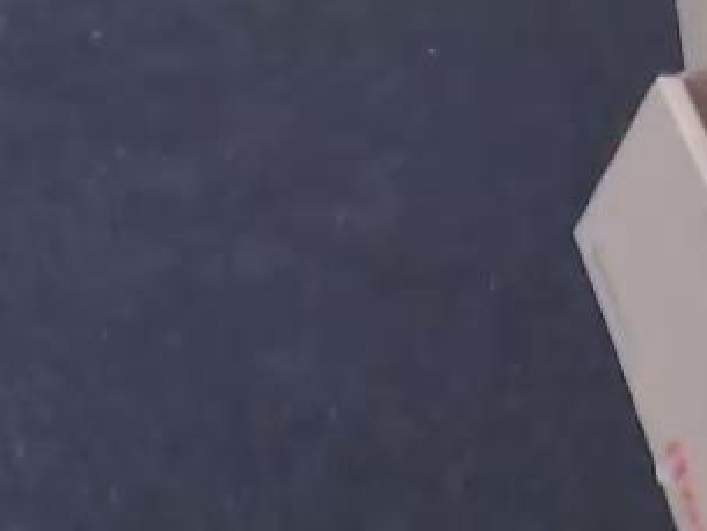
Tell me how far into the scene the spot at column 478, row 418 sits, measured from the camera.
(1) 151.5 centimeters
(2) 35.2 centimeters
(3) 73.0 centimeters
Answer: (2) 35.2 centimeters
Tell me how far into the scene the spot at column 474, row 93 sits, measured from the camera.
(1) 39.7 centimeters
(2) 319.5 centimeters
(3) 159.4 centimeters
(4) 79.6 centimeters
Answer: (1) 39.7 centimeters
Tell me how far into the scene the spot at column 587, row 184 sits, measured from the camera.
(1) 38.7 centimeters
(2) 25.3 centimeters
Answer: (1) 38.7 centimeters
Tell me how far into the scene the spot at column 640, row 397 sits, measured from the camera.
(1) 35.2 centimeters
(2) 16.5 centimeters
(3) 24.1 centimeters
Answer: (1) 35.2 centimeters
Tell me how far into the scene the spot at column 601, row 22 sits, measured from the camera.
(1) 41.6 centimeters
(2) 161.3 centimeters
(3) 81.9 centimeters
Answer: (1) 41.6 centimeters
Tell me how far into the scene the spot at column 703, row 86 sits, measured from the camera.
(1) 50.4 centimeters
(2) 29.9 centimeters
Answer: (2) 29.9 centimeters
